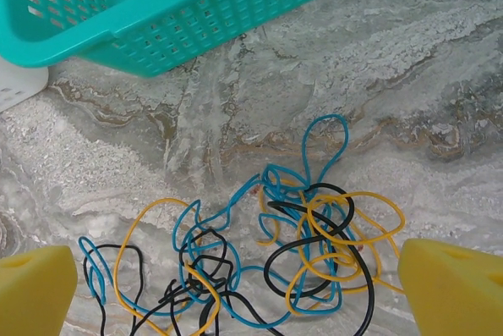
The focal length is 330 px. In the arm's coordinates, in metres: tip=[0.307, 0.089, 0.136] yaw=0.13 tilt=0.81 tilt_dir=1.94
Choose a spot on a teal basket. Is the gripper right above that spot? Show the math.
Teal basket: at (137, 2)
Going straight down, the gripper lands at: (279, 253)
Gap right in the image ≈ -0.047 m
Gap up in the image ≈ 0.109 m
Image right, in the arm's axes = (cos(yaw), sin(yaw)) = (cos(0.13), sin(0.13)) = (0.992, 0.130)
Image up, in the arm's axes = (-sin(yaw), cos(yaw)) = (-0.130, 0.992)
Move = gap right × image right + gap up × image up = -0.047 × (0.992, 0.130) + 0.109 × (-0.130, 0.992) = (-0.061, 0.102) m
New position = tip + move = (0.307, 0.089) + (-0.061, 0.102) = (0.246, 0.191) m
Length of the move = √((-0.061)² + 0.102²) = 0.119 m
Lined up (within 0.02 m)? 0.119 ≥ 0.02, so no
